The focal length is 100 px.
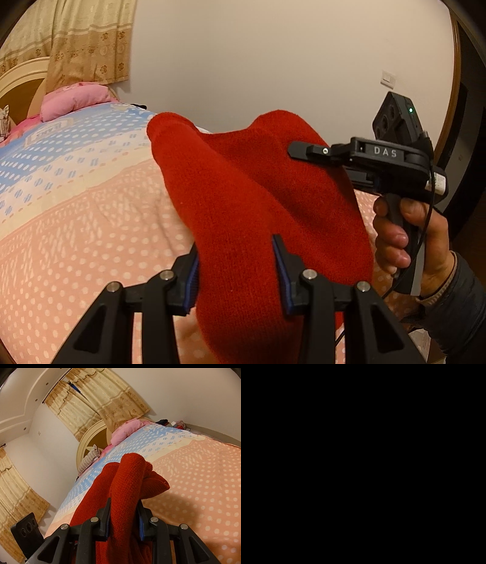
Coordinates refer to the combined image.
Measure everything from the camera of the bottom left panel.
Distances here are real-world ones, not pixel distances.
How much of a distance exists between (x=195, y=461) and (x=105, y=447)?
1838 millimetres

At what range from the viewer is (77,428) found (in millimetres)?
1857

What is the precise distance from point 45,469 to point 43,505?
2.986 feet

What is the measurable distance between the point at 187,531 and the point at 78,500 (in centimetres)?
82.2

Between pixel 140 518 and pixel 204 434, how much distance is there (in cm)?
177.1

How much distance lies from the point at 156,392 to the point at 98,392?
1071mm

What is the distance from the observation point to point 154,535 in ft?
0.198

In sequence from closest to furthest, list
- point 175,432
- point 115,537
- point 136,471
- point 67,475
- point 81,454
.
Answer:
point 115,537 < point 136,471 < point 175,432 < point 81,454 < point 67,475

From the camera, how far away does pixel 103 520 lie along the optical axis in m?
0.078

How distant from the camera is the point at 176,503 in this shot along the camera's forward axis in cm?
19.2

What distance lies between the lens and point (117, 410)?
5.345ft

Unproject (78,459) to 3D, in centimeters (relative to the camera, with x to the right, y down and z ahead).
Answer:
(-95.2, -16.0, 214.9)

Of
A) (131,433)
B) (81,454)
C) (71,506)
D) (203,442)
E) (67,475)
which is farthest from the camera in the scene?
(67,475)

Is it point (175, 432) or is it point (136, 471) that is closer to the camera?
point (136, 471)

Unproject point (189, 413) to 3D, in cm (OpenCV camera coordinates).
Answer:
(114.3, -92.7, 124.6)

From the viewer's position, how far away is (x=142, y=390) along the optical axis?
1.469 metres

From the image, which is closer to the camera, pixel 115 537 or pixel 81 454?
pixel 115 537

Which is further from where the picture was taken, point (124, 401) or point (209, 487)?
point (124, 401)

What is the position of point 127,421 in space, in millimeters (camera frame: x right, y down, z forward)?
(121, -787, 1648)

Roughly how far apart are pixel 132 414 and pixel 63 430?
1503mm

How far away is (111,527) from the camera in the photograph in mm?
78

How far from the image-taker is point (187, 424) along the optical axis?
1534 mm

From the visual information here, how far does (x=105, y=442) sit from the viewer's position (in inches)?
75.98
